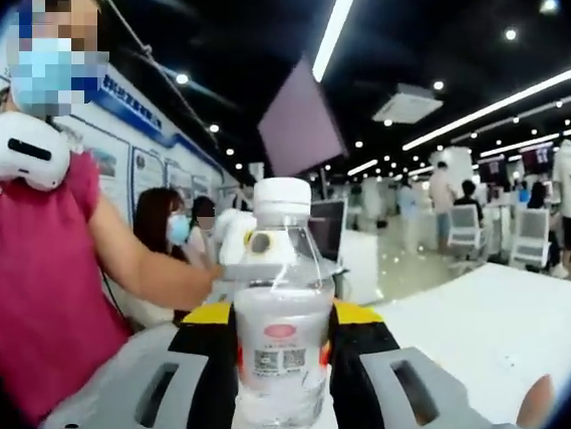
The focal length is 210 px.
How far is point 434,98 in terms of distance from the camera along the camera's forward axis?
223.0cm

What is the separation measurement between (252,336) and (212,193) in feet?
16.021

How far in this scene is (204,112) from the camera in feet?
9.792

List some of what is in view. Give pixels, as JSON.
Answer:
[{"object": "table", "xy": [488, 326]}]

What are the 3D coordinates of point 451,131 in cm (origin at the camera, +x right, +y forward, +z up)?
(393.2, 362.2, 194.6)

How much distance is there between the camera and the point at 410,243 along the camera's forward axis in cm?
365.3

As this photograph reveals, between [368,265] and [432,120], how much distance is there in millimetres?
3408

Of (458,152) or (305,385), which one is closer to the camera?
(305,385)

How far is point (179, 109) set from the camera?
2.707m

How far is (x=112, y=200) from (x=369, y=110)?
3.730 metres

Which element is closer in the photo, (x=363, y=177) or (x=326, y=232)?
(x=326, y=232)

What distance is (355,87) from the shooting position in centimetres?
255.8

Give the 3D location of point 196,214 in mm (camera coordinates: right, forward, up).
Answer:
(-728, 1635, -2)

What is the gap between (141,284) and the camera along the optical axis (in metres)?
0.304

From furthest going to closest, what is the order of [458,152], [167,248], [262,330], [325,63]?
[458,152]
[325,63]
[167,248]
[262,330]

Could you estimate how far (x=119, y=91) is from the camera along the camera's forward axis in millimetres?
1307

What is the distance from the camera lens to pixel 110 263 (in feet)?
0.912

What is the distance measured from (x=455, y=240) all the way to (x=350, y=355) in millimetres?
3033
